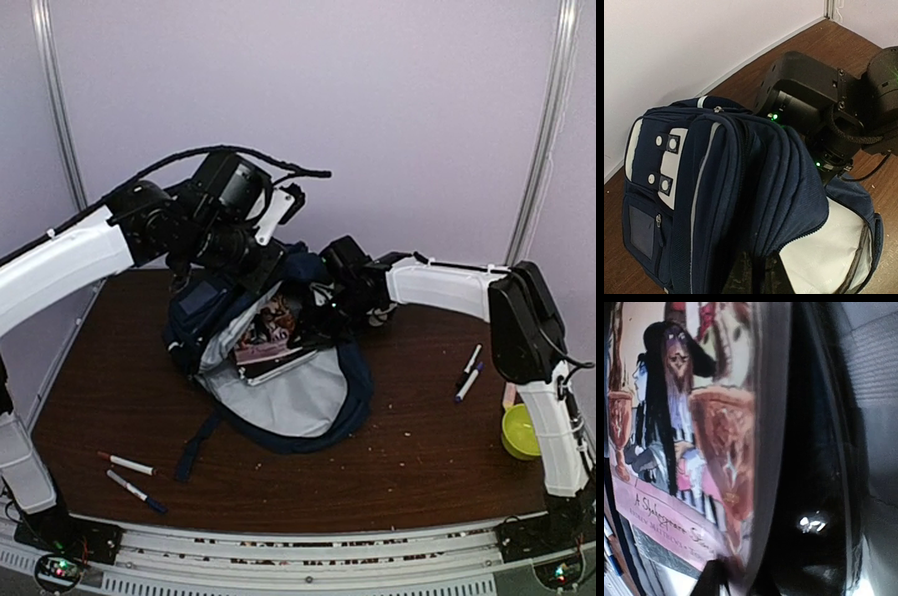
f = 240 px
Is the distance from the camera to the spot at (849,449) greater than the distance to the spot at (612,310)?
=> Nope.
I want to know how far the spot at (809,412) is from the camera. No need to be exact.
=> It's 8 cm away.
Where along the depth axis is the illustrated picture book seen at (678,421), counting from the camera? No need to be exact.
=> Close to 9 cm.
